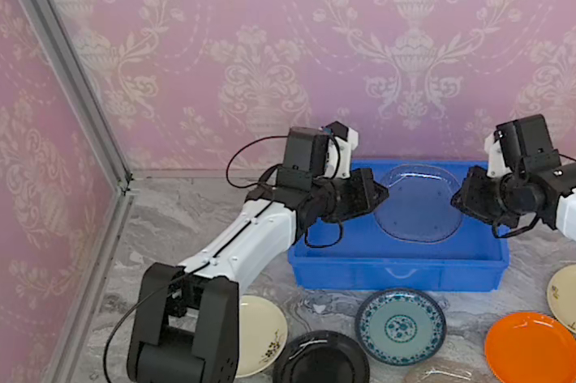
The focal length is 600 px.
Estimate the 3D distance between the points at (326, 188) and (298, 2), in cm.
33.9
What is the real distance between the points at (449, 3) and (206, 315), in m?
0.672
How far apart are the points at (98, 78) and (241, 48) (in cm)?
28.1
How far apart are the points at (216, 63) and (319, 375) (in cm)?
62.6
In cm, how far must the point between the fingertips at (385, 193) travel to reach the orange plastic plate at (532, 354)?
34.9
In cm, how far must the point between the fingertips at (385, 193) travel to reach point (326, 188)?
15.3
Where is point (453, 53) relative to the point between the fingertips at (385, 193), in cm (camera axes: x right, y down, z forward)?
11.9, -24.9, 6.3
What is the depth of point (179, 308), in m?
0.620
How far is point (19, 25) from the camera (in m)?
0.941
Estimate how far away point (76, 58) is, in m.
1.054
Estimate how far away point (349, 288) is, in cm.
105.2
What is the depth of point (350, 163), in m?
0.912
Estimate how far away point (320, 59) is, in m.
1.064
